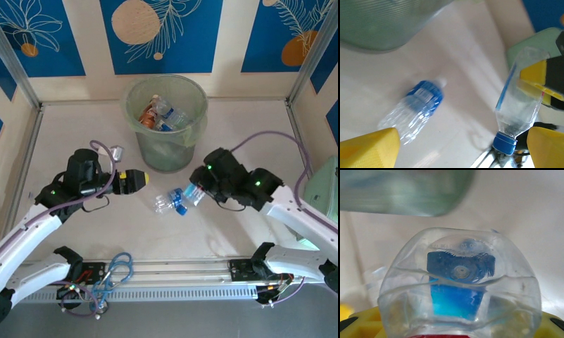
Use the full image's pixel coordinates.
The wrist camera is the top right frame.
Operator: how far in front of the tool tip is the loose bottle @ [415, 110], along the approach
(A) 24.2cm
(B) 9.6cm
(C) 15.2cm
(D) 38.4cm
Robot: C
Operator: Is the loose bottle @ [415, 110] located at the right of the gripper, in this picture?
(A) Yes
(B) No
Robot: B
